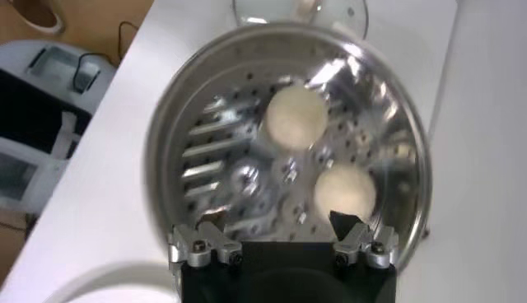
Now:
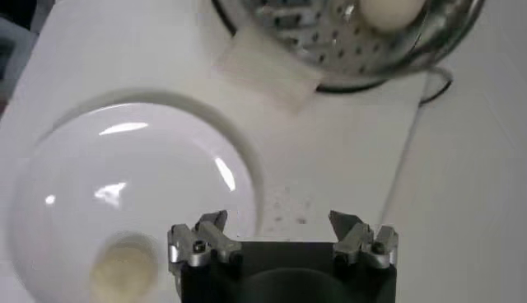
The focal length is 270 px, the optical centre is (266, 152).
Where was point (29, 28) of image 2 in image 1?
[49, 152]
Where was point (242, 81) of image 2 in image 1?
hidden
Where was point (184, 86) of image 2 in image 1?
[165, 252]
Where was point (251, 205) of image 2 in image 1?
out of view
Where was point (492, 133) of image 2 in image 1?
out of view
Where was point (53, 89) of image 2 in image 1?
[43, 269]
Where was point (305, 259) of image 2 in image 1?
on the gripper
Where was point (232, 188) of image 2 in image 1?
out of view
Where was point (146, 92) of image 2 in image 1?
[129, 262]
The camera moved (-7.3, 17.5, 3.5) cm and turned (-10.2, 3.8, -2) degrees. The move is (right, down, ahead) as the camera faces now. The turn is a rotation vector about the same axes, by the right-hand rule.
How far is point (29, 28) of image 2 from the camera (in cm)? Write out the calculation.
In image 1: (49, 152)
Lens distortion: small
Without the rotation = (49, 152) rotated by (10.2, -3.8, 2) degrees = (14, 93)
Disparity in y = 93 - 28 = 65 px
Pixels from centre = 93 - 152 = -59 px
Depth = (focal length × move down - pixels from centre × move ahead) / disparity = (270 × 17.5 - (-59) × 3.5) / 65 = (4725 - (-206.5)) / 65 = 4931.5 / 65 = 75.9 cm
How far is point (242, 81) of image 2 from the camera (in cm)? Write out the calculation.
In image 1: hidden, so can't triangulate
Depth by eye ≈ 42.8 cm
